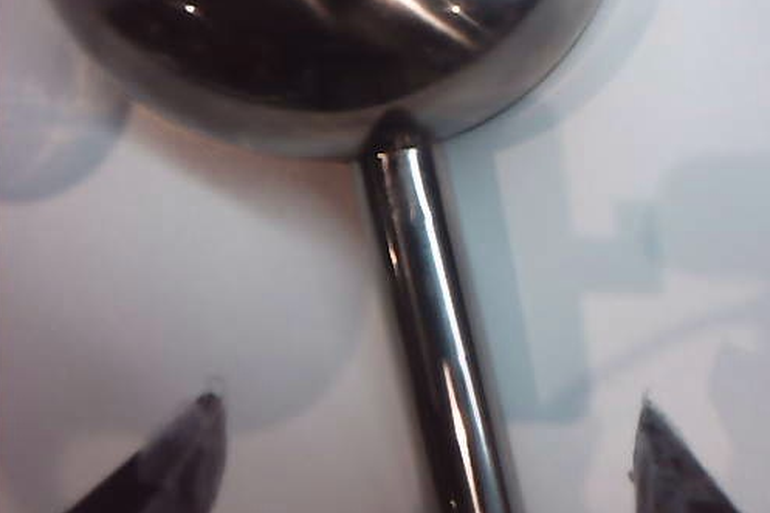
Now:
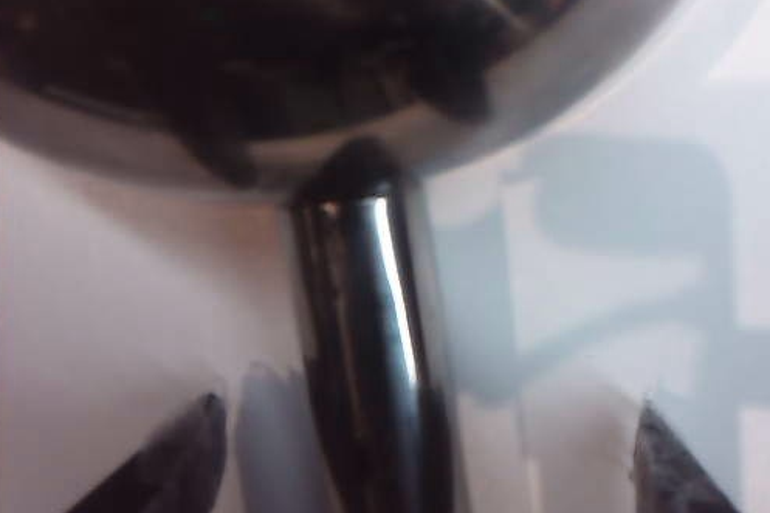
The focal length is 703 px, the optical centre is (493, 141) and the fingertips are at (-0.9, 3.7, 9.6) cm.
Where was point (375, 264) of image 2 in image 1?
[418, 196]
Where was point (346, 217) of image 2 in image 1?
[394, 164]
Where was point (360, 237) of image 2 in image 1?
[407, 179]
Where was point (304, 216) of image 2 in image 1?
[368, 164]
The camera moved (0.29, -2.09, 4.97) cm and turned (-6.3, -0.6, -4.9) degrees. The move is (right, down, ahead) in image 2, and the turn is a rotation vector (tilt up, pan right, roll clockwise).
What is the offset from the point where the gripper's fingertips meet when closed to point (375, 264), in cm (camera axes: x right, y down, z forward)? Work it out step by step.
In image 1: (418, 196)
Lens distortion: small
Without the rotation = (418, 196) rotated by (6.3, 0.6, 4.9) degrees = (424, 112)
Disparity in y = 112 - 264 = -152 px
Pixels from centre = 112 - 141 = -29 px
Depth = (focal length * move down - pixels from centre * move ahead) / disparity = (703 * (-2.09) - (-29) * 4.97) / (-152) = (-1469.27 - (-144.13)) / (-152) = -1325.14 / (-152) = 8.7 cm
Right of the camera = (x - centre x) * depth / focal length = (375 - 493) * 8.7 / 703 = -1.5 cm
Down from the camera = (y - centre y) * depth / focal length = (264 - 141) * 8.7 / 703 = 1.5 cm
Offset = (right, down, depth) - fingertips = (-1.5, 1.5, 8.7) - (-0.9, 3.7, 9.6) = (-0.6, -2.2, -0.9) cm
Between the fingers? no
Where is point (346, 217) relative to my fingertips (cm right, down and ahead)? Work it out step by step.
In image 1: (394, 164)
Lens distortion: small
Without the rotation = (394, 164) rotated by (6.3, 0.6, 4.9) degrees = (403, 78)
Disparity in y = 78 - 217 = -139 px
Pixels from centre = 78 - 141 = -63 px
Depth = (focal length * move down - pixels from centre * move ahead) / disparity = (703 * (-2.09) - (-63) * 4.97) / (-139) = (-1469.27 - (-313.11)) / (-139) = -1156.16 / (-139) = 8.3 cm
Right of the camera = (x - centre x) * depth / focal length = (346 - 493) * 8.3 / 703 = -1.7 cm
Down from the camera = (y - centre y) * depth / focal length = (217 - 141) * 8.3 / 703 = 0.9 cm
Offset = (right, down, depth) - fingertips = (-1.7, 0.9, 8.3) - (-0.9, 3.7, 9.6) = (-0.8, -2.8, -1.3) cm
Between the fingers? no
